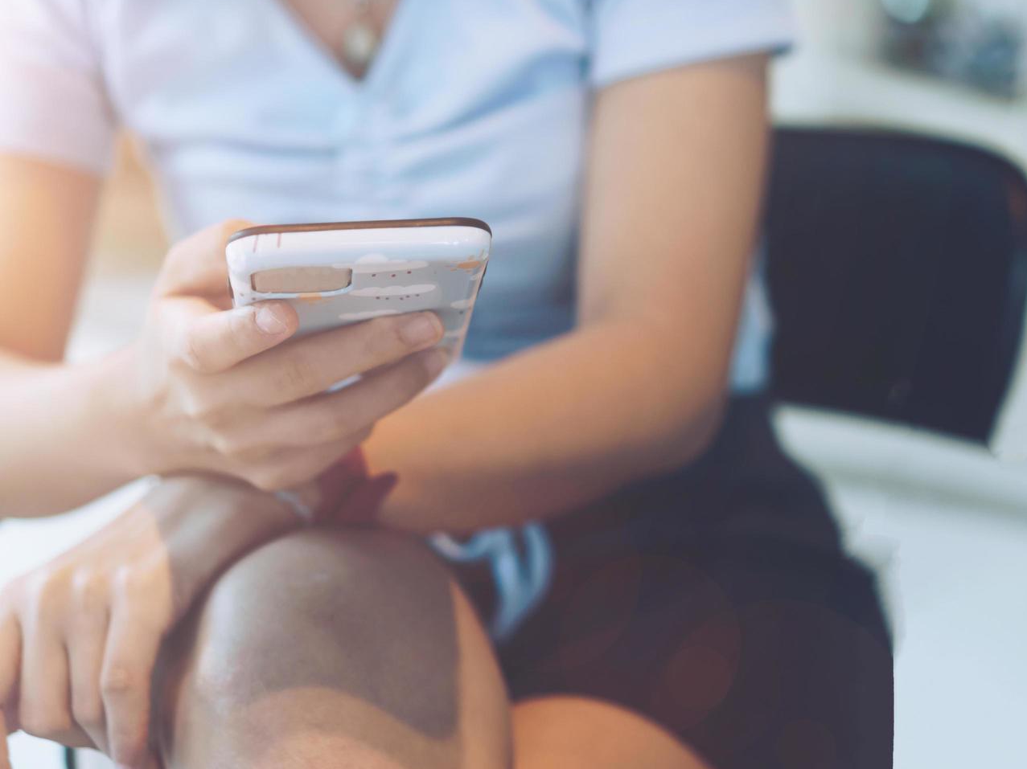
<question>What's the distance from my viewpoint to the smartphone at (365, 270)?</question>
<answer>43.9 centimeters</answer>
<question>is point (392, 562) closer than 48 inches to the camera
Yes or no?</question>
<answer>Yes</answer>
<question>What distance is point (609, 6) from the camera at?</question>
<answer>65.4 centimeters</answer>
